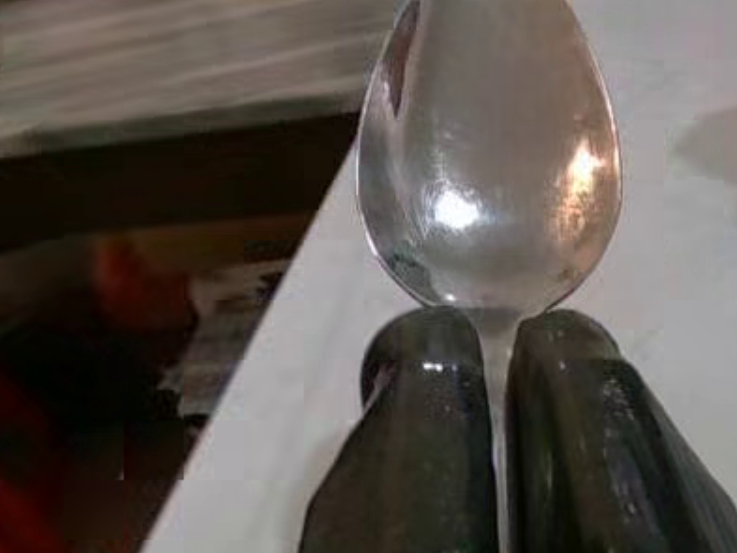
**Question:** Say whether the spoon at (490, 143) sits closer to the lens than the spot at pixel (374, 411) does. (Y/N)
**Answer:** N

**Question:** how far is the spot at pixel (17, 149) from the spoon at (490, 143) in real life
A rough figure will do.
**Answer:** The segment joining the spoon at (490, 143) and the spot at pixel (17, 149) has a length of 483 millimeters.

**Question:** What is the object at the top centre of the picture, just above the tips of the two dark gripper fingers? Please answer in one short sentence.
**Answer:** It is a shiny metal spoon.

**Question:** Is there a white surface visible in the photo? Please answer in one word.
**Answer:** Yes.

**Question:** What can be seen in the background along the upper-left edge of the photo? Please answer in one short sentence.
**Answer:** A blurry, greyish surface with a streaked look is visible there.

**Question:** How far away from the viewer does the spot at pixel (458, 422) sit? A rough figure will do.
**Answer:** The spot at pixel (458, 422) has a depth from the camera of 72 millimeters.

**Question:** camera to the spot at pixel (17, 149) longer than camera to the spot at pixel (387, 92)? (Y/N)
**Answer:** Y

